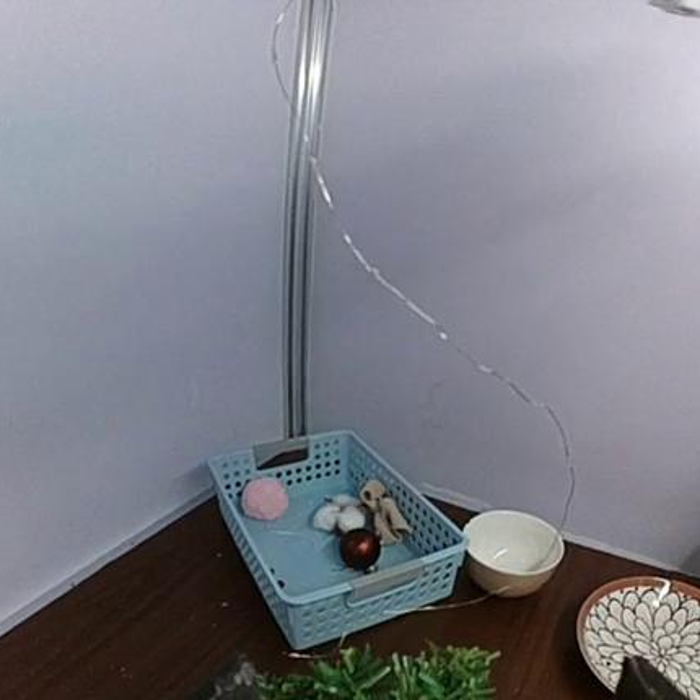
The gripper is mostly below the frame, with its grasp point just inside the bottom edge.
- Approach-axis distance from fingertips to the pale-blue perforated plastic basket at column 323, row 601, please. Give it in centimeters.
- 29.5 centimeters.
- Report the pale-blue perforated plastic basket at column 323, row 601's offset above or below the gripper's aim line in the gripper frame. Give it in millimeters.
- You'd move 271 millimeters down.
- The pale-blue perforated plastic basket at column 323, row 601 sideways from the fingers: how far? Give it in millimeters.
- It comes to 104 millimeters left.
